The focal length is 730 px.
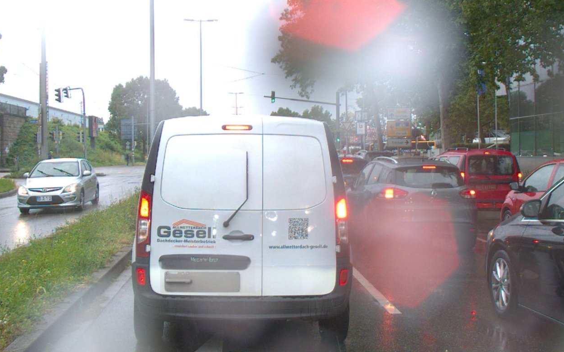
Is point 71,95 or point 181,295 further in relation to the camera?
point 71,95

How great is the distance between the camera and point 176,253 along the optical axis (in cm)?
545

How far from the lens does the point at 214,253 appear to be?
545 cm

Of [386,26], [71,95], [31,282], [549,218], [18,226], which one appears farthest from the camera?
[71,95]

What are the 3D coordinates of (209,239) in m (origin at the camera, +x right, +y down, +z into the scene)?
(-0.55, 0.45, 5.48)

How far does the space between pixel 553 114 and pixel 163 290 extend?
4203cm

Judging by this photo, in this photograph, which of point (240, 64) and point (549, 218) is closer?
point (240, 64)

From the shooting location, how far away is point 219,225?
17.9 ft

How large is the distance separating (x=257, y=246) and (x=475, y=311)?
6.92m

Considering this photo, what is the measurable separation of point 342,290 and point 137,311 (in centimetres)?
152

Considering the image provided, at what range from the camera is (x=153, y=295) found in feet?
17.6

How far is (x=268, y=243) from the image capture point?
5.48 meters

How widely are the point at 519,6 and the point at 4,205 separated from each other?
18383 mm

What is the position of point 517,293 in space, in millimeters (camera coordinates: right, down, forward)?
(2151, 1026, 6823)

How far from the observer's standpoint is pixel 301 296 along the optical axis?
18.0 feet

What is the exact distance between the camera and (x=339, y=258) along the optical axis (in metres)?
5.53

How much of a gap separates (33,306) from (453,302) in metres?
7.14

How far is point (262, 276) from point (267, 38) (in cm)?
170

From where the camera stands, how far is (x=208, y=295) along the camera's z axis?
5.47m

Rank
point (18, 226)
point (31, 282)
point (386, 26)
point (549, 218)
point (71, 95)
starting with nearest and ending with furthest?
point (549, 218) < point (31, 282) < point (18, 226) < point (386, 26) < point (71, 95)

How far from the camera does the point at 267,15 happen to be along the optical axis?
5.45 metres

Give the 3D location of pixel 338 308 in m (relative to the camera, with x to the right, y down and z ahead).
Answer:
(0.42, 0.96, 5.57)

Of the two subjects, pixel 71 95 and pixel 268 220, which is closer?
pixel 268 220
